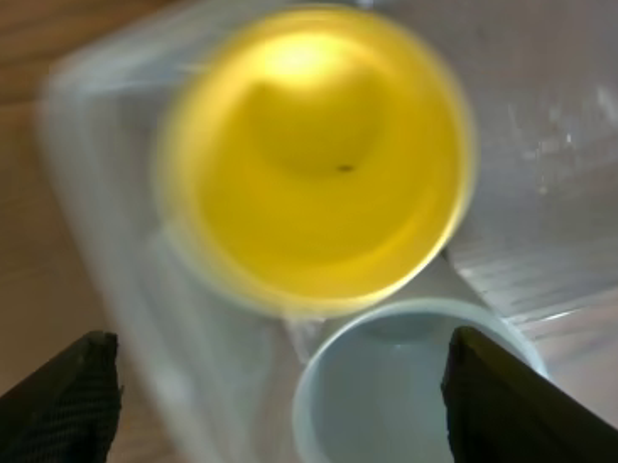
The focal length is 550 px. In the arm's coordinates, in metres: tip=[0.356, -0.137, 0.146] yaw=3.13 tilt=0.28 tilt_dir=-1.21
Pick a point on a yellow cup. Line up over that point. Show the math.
Yellow cup: pixel (316, 161)
Where the gripper would land: (288, 246)
Offset right in the image ≈ 0.007 m
Offset up in the image ≈ 0.022 m
Image right, in the arm's axes = (cos(yaw), sin(yaw)) = (cos(3.13), sin(3.13)) = (-1.000, 0.012)
Image up, in the arm's axes = (-sin(yaw), cos(yaw)) = (-0.012, -1.000)
Move = offset right * image right + offset up * image up = 0.007 * (-1.000, 0.012) + 0.022 * (-0.012, -1.000) = (-0.007, -0.022) m
New position = tip + move = (0.356, -0.137) + (-0.007, -0.022) = (0.349, -0.159) m
Length of the move = sqrt((-0.007)^2 + (-0.022)^2) = 0.023 m
Already lined up (within 0.02 m)? 0.023 >= 0.02, so no
